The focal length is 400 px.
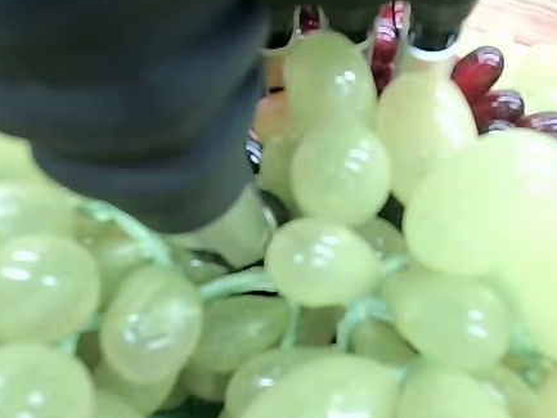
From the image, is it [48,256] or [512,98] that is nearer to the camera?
[48,256]

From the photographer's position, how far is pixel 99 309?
0.335ft

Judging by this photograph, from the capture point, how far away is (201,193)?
0.073 m

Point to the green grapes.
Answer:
[317,261]

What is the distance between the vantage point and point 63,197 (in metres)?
0.103

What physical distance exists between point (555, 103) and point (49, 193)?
0.969 ft

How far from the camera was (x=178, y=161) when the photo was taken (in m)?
0.065

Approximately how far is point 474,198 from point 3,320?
4.09 inches

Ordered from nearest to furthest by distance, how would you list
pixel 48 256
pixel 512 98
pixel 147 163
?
pixel 147 163 → pixel 48 256 → pixel 512 98

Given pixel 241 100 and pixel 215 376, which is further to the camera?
pixel 215 376

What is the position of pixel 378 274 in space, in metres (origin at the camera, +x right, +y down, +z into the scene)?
(0.027, 0.018, 0.108)

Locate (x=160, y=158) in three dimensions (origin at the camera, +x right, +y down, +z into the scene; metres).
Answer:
(-0.018, -0.008, 0.064)

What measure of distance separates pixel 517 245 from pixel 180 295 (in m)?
0.077

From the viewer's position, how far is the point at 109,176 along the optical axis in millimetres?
66

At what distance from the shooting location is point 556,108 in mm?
268

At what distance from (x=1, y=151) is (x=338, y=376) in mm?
98

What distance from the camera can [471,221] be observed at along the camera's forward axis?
90 mm

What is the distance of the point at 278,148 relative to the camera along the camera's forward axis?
12.5cm
